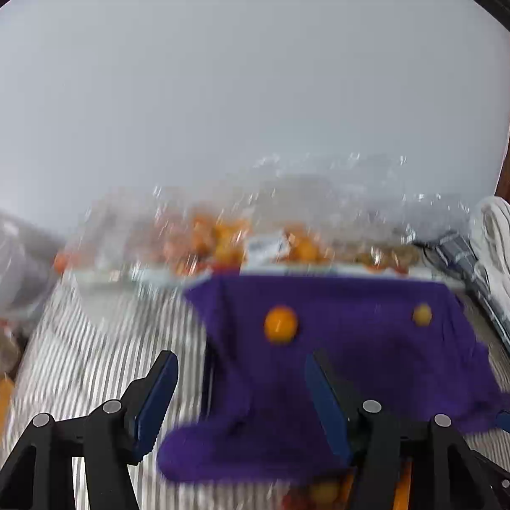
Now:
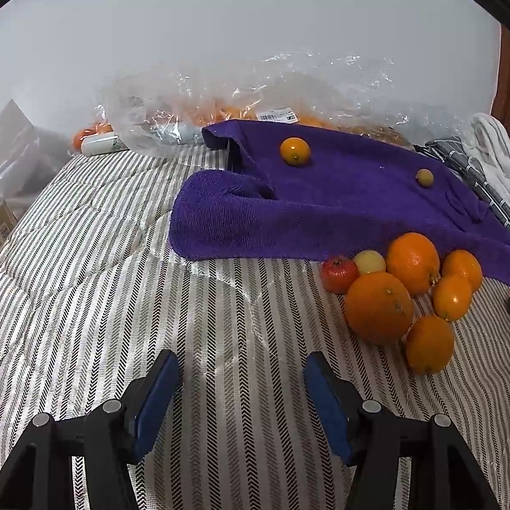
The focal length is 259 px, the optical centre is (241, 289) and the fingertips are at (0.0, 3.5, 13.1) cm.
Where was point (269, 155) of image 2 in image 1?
[253, 335]
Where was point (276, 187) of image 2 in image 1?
[255, 395]
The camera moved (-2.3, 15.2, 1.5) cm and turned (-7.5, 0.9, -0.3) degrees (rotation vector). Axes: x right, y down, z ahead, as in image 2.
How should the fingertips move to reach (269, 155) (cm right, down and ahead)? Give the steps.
In image 1: (253, 335)
Lens distortion: too large to triangulate
Depth by eye ≈ 26.0 cm
Right of the camera ≈ 3.1 cm
Down from the camera ≈ -15.0 cm
Offset = (right, down, depth) − fingertips = (3.1, -15.0, 26.0) − (0.0, 3.5, 13.1) = (3.1, -18.5, 12.9) cm
Would closing now pinch that exact spot? no
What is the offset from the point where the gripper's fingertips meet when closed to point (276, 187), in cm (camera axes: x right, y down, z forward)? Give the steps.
In image 1: (255, 395)
Lens distortion: small
Without the rotation = (255, 395) rotated by (7.5, -0.9, 0.3) degrees = (250, 357)
Shift in y = 357 − 187 = 170 px
Pixels from centre = 357 − 289 = 68 px
Depth = (focal length × move down − pixels from centre × move ahead) ÷ shift = (259 × 15.2 − 68 × 1.5) ÷ 170 = (3936.8 − 102) ÷ 170 = 3834.8 ÷ 170 = 22.6 cm
Right of the camera ≈ 3.2 cm
Down from the camera ≈ -9.6 cm
Offset = (right, down, depth) − fingertips = (3.2, -9.6, 22.6) − (0.0, 3.5, 13.1) = (3.2, -13.1, 9.5) cm
Would closing now pinch that exact spot? no
